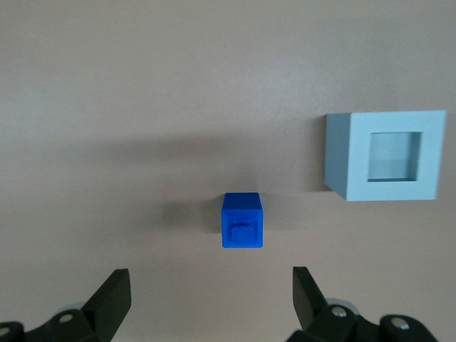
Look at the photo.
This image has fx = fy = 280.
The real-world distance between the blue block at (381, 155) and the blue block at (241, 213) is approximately 15.6cm.
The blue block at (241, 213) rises 7.8cm from the tabletop.
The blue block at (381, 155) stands 8.1cm high.
